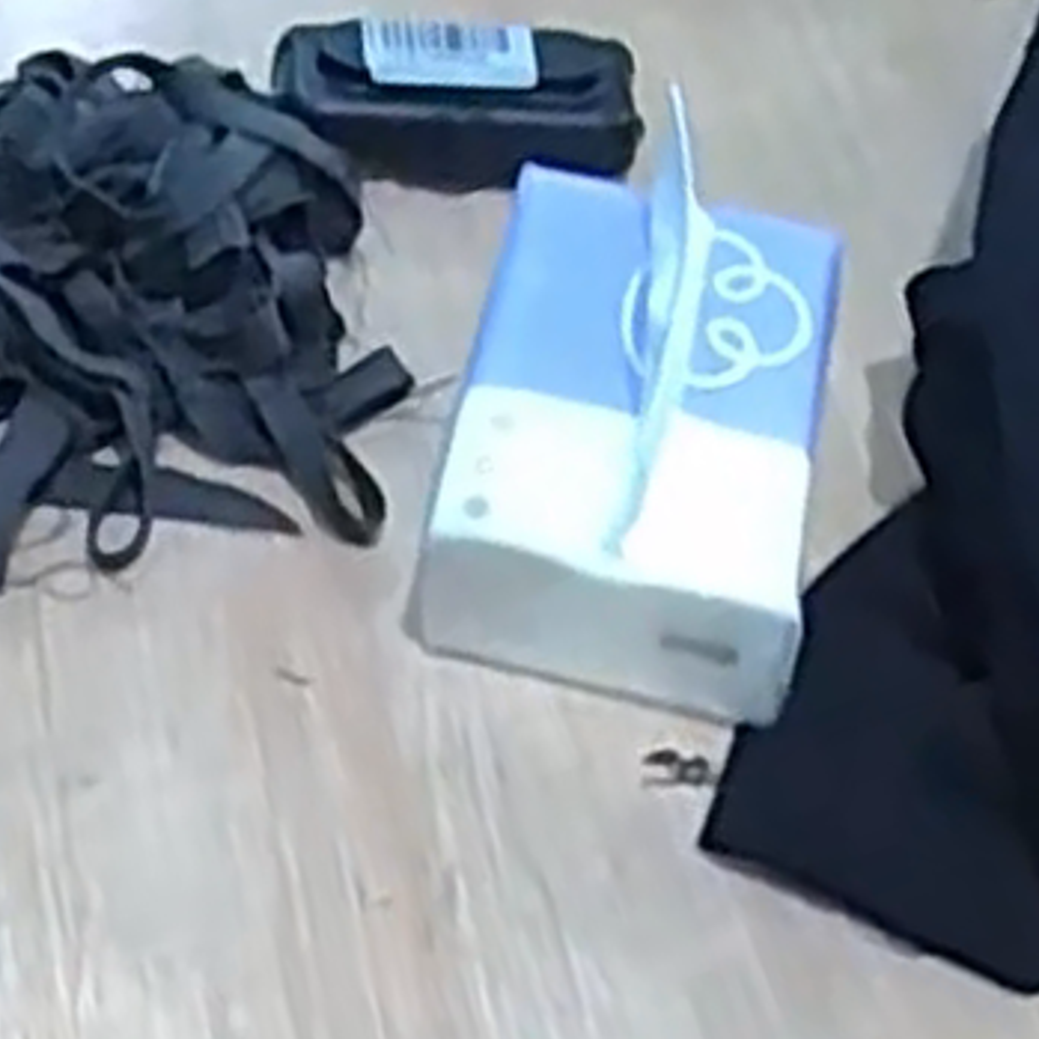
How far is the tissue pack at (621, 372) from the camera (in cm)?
51.2
